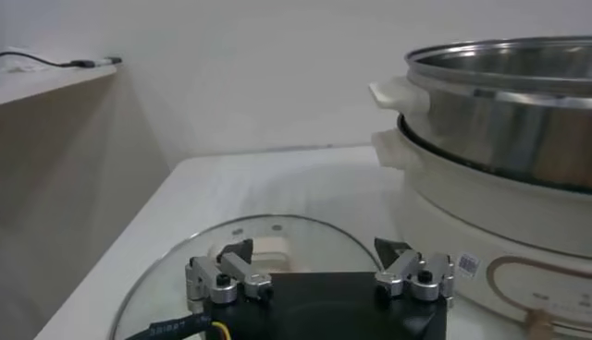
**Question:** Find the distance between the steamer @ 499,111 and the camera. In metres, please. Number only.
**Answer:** 0.213

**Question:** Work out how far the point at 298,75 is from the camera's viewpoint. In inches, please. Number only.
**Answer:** 24.1

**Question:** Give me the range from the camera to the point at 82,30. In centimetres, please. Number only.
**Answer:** 58.0

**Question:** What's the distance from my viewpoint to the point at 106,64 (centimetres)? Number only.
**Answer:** 57.2

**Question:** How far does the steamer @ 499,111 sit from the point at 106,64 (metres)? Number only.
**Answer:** 0.643

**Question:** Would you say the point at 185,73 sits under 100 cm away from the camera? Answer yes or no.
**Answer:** yes

